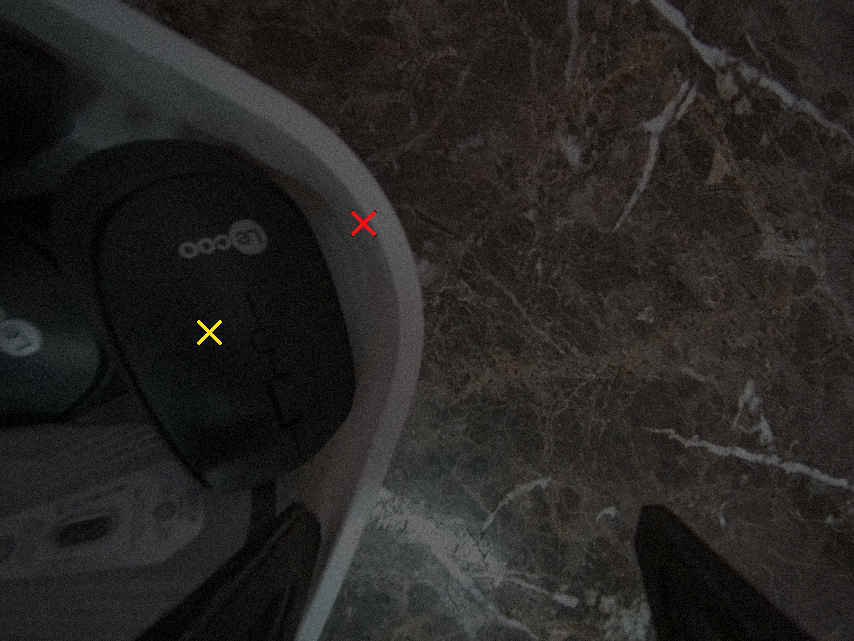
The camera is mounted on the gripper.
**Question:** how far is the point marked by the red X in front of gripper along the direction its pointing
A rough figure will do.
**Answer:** 2 cm along the approach axis.

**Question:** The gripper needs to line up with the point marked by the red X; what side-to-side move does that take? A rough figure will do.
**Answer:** My estimate is 3 cm to the left.

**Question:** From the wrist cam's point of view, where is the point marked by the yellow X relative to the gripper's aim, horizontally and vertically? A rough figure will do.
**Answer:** Adjust 7 cm to the left and 4 cm up.

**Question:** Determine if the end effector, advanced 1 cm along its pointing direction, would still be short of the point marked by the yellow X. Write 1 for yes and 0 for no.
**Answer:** 1

